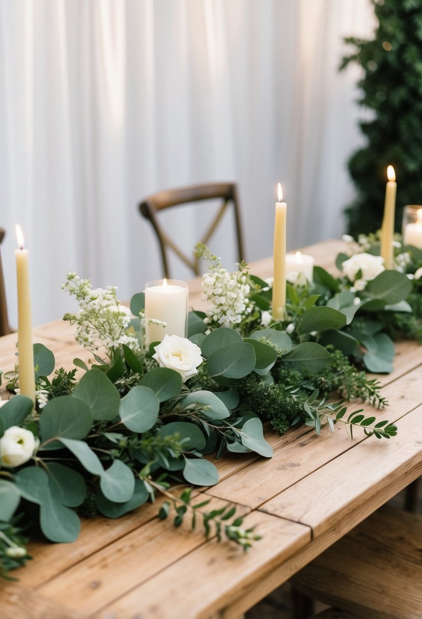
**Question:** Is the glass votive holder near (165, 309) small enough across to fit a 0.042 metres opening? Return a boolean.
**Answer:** False

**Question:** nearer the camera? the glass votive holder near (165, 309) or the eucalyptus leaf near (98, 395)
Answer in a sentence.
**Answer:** Checking the glass votive holder near (165, 309) against the eucalyptus leaf near (98, 395), the one with less depth is the eucalyptus leaf.

